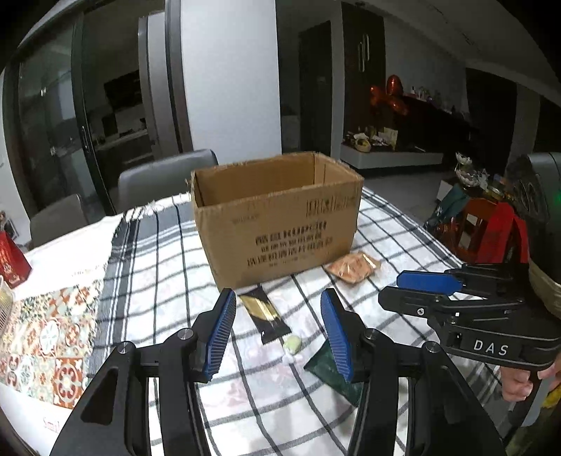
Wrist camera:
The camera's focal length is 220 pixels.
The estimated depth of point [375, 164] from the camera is 225.7 cm.
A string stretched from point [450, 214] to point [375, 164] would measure 204.1 cm.
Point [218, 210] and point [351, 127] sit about 261.9 cm from each other.
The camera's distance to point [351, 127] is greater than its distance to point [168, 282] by 194.0 cm.
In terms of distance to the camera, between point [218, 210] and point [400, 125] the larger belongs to point [400, 125].
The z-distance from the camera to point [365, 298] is 30.5 cm.
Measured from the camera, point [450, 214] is 48.9 cm away.
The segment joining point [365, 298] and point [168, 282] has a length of 33.2 cm.
